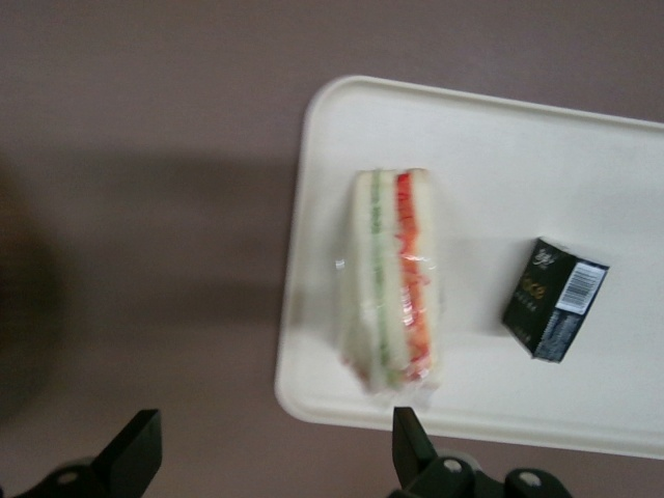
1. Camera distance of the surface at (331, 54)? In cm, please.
It's 26.8cm away.
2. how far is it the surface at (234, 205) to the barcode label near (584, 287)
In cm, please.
Best guess: 24.4cm.
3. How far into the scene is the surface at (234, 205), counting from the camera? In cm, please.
The surface at (234, 205) sits about 29.6cm away.
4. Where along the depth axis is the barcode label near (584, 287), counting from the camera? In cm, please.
Maybe 25.8cm.
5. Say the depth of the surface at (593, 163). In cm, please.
Depth: 28.6cm.
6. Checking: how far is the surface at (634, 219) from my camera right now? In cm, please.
The depth is 29.8cm.
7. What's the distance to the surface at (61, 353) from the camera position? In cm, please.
Estimated at 32.8cm.
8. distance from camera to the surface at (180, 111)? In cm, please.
It's roughly 27.7cm from the lens.
